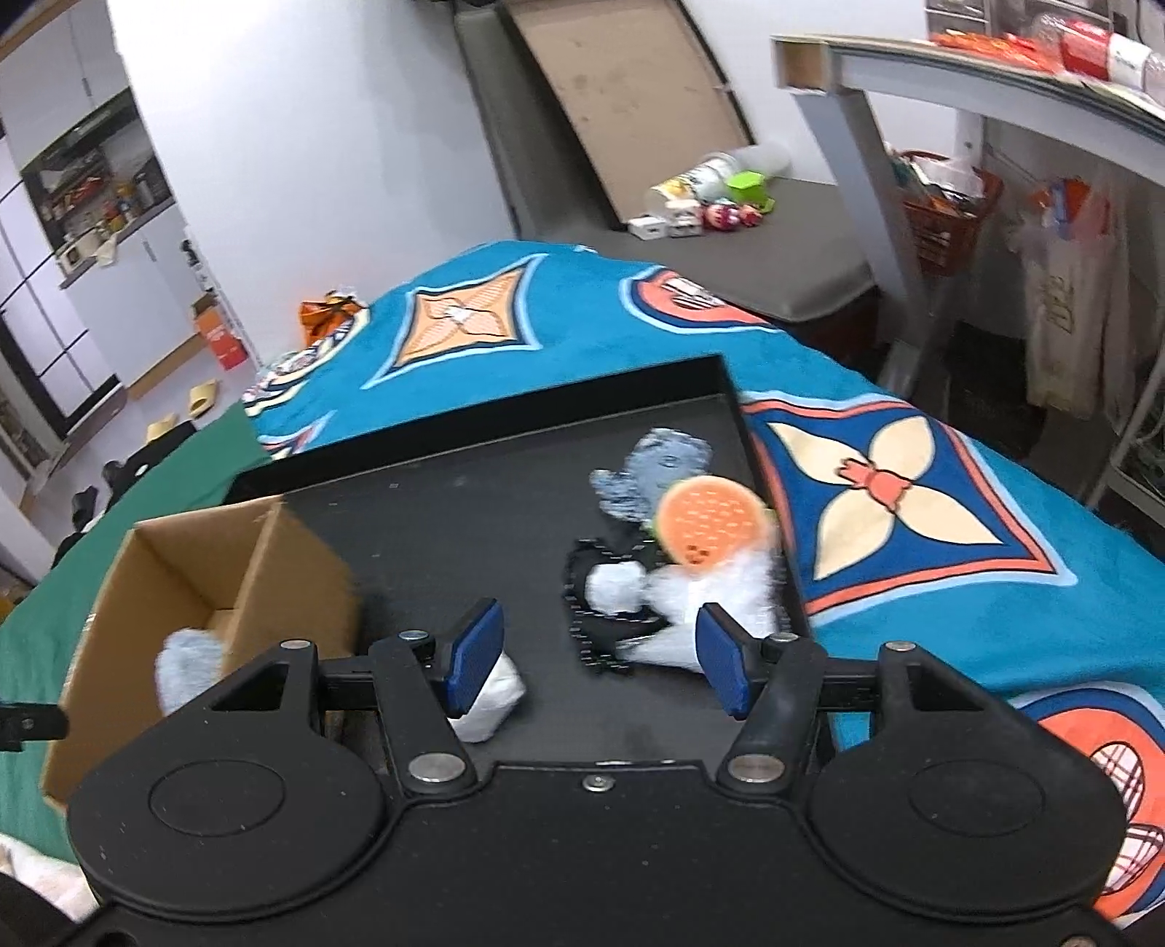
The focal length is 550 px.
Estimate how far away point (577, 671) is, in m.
0.242
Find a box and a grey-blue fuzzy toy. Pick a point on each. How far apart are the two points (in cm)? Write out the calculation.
Box: pixel (253, 599), depth ≈ 19.4 cm
Grey-blue fuzzy toy: pixel (665, 455), depth ≈ 28.7 cm
Difference in the image plane ≈ 19.4 cm
Depth difference = 28.7 - 19.4 = 9.3 cm
Total distance = √(difference in the image plane² + depth difference²) = √(19.4² + 9.3²) = 21.5 cm
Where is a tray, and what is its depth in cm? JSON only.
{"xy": [443, 511], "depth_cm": 33.0}
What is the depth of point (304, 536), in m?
0.239
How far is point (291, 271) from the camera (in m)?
1.247
